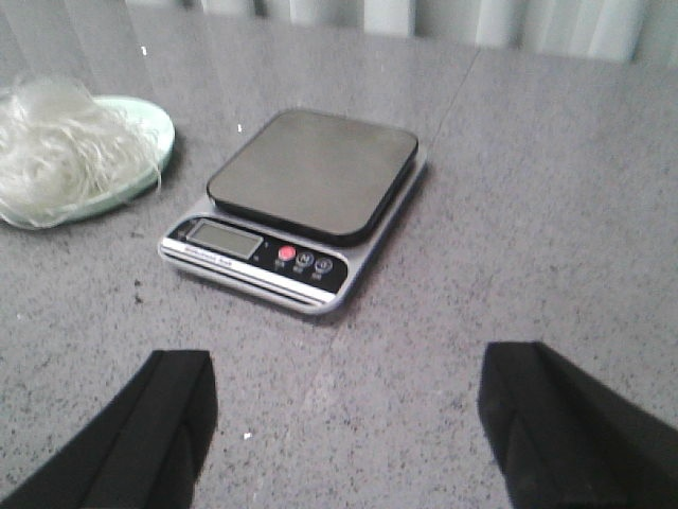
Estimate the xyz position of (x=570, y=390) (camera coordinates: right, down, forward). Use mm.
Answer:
(39, 25, 88)

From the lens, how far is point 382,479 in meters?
0.282

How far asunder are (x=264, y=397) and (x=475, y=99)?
0.402 meters

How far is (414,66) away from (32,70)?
476mm

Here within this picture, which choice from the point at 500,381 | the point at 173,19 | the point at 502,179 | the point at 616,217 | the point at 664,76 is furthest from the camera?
the point at 173,19

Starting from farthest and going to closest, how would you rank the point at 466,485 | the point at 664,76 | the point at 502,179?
the point at 664,76 > the point at 502,179 > the point at 466,485

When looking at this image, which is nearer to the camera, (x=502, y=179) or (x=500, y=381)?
(x=500, y=381)

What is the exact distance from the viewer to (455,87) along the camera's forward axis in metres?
0.589

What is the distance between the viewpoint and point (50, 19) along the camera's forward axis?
775 millimetres

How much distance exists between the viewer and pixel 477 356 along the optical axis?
1.094 feet

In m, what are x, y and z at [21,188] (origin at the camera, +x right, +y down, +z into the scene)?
(-0.242, -0.041, 0.405)

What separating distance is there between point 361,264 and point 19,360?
0.770 ft

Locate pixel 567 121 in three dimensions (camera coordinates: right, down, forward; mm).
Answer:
(232, -121, 526)

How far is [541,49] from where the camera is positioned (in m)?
0.665

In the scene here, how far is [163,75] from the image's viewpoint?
25.01 inches

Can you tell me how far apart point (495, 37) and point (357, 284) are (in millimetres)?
455

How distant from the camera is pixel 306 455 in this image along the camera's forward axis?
0.292 meters

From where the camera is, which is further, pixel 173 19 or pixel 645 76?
pixel 173 19

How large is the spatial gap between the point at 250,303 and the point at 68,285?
14.0cm

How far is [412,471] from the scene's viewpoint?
0.284m

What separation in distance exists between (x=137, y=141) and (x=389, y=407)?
319 millimetres

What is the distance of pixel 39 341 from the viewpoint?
0.355 metres

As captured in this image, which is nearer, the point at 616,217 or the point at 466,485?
the point at 466,485
